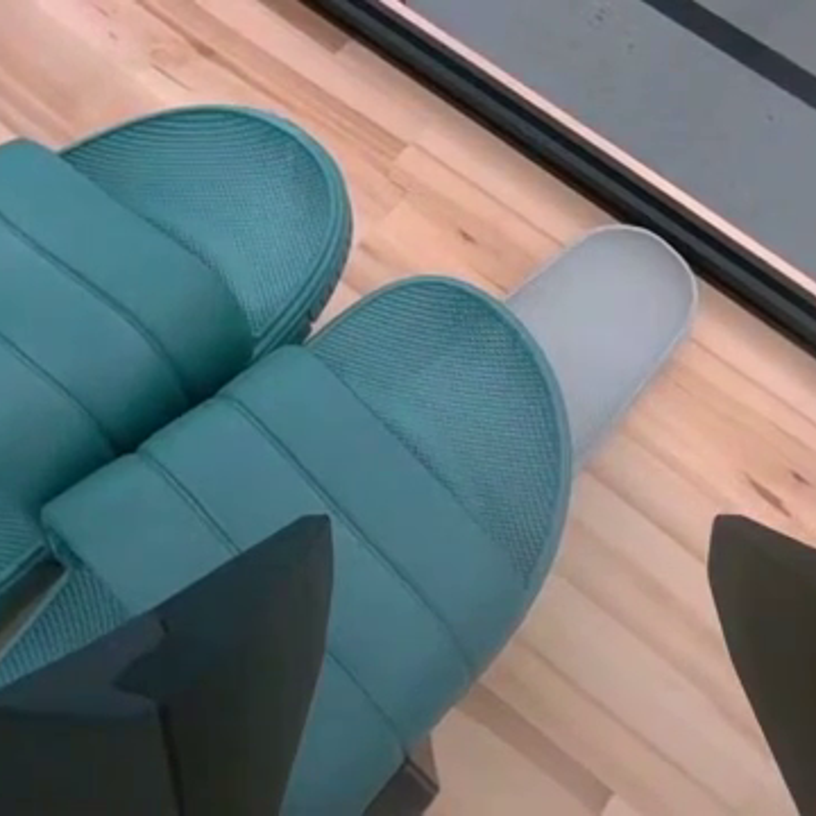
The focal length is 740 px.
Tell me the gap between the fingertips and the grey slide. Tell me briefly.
My estimate: 290 mm.
